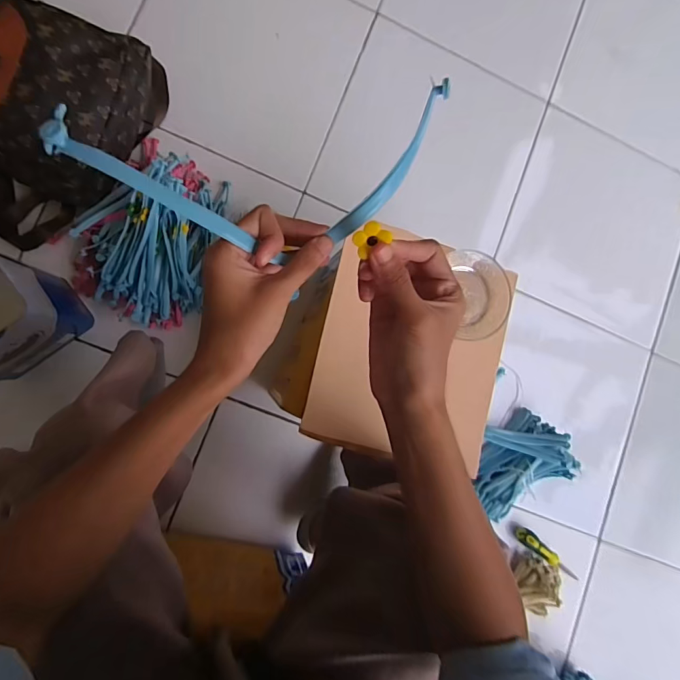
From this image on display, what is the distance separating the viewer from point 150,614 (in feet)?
1.181

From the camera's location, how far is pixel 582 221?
117.9 cm

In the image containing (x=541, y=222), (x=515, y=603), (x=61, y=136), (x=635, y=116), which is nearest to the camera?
(x=61, y=136)

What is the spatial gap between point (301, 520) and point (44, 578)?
1.662 feet

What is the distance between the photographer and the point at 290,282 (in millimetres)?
260

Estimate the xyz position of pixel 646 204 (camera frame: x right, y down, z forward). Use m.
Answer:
(0.694, -0.316, 1.036)

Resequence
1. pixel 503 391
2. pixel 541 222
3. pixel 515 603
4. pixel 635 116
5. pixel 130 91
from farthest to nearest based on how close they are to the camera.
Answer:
pixel 541 222, pixel 635 116, pixel 503 391, pixel 130 91, pixel 515 603

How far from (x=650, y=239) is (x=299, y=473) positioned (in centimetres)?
94.0

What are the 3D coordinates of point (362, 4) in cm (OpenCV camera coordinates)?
(3.8, -64.8, 79.0)

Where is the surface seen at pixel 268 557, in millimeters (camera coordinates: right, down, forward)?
(-118, 341, 663)

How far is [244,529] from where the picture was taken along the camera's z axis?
2.308 ft

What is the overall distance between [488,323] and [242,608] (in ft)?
1.547

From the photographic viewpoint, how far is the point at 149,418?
25.5 centimetres

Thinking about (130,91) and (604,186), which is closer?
(130,91)

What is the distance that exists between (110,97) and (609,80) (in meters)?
1.123

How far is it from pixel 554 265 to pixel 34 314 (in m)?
1.277

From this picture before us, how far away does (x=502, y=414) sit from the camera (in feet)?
2.785

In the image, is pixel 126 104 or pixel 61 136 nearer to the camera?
pixel 61 136

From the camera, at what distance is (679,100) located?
97.1cm

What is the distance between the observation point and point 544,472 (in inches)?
31.33

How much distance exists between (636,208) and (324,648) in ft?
3.724

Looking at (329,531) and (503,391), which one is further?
(503,391)

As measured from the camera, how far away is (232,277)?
25.0cm
